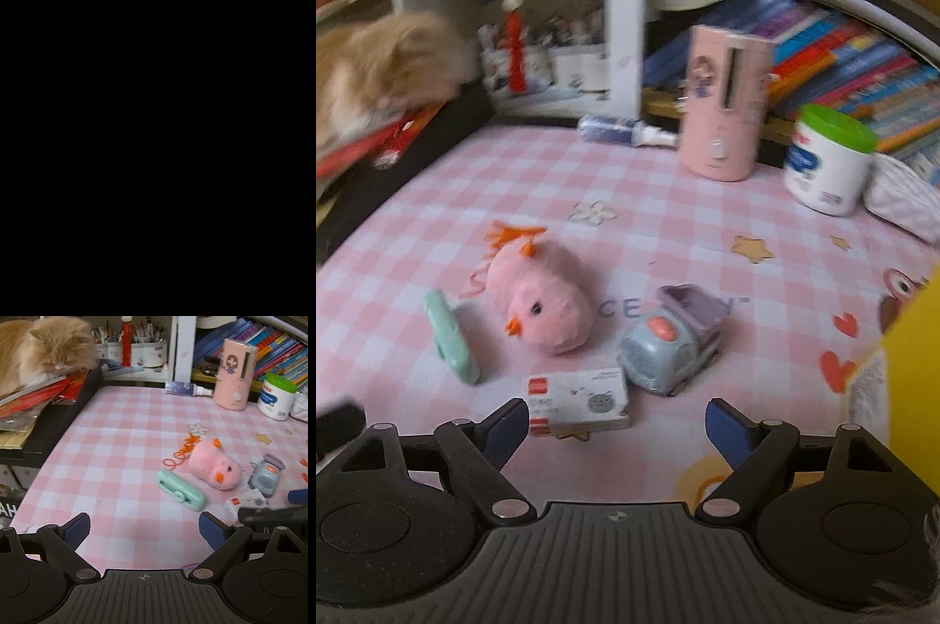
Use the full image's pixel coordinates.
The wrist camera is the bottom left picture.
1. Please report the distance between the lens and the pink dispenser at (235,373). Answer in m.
About 0.382 metres from the camera.
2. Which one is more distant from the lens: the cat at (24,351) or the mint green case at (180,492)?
Probably the cat.
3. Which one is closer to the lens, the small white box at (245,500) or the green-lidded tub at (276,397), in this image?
The small white box is nearer.
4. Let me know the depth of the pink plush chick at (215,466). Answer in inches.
About 9.7 inches from the camera.
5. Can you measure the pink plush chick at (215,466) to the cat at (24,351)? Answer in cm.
roughly 44.0 centimetres
